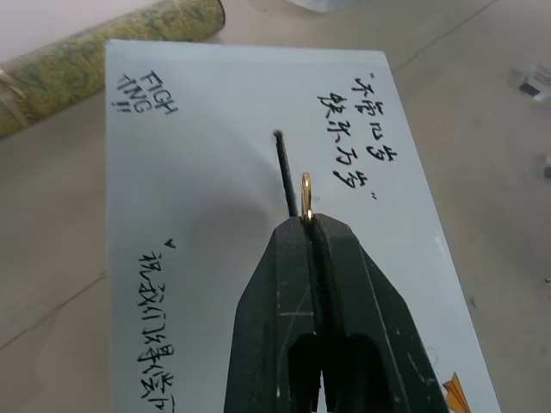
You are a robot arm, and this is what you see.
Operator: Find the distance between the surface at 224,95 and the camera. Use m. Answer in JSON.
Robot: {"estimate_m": 0.132}
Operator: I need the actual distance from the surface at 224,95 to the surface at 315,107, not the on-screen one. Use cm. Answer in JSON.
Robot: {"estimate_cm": 3.9}
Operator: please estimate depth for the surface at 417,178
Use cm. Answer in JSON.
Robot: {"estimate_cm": 14.8}
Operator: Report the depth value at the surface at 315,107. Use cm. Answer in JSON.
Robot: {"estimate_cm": 14.4}
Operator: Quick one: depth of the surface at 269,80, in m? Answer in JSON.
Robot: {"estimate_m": 0.143}
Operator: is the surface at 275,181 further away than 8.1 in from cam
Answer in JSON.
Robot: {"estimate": false}
